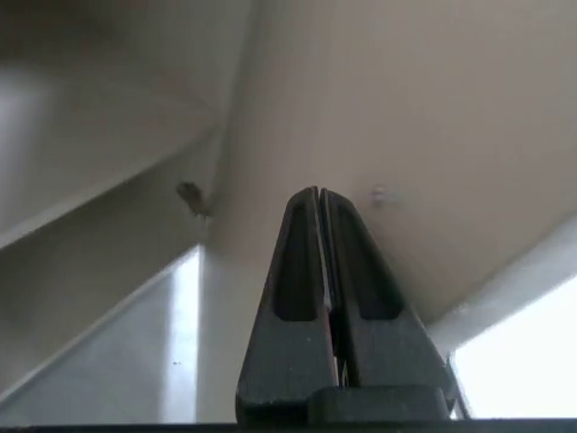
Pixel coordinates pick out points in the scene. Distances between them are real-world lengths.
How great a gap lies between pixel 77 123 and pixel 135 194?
0.291m

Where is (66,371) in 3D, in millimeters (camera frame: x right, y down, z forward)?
(-367, 255, 640)

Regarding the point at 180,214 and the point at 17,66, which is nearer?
the point at 17,66

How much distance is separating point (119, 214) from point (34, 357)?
0.876 ft

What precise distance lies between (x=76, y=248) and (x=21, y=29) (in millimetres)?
327

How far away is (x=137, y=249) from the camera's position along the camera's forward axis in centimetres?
68.3

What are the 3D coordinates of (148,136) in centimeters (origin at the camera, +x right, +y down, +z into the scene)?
(-17.3, -9.9, 48.3)

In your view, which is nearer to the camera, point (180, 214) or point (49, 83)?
point (49, 83)

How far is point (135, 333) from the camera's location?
2.343ft

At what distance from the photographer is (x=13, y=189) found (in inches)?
15.10

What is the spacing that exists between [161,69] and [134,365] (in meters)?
0.494

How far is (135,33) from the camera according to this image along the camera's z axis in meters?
0.535

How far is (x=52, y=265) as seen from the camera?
24.19 inches

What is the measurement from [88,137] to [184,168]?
18.6 centimetres

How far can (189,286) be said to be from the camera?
0.807m

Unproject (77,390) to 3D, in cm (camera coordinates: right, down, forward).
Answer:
(-34.3, 28.2, 62.9)

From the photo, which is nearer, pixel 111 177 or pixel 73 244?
pixel 111 177

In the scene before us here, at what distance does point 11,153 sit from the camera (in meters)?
0.406

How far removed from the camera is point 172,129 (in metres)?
0.503

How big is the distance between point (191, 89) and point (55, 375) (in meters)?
0.508

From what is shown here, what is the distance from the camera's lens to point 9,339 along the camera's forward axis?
534 millimetres
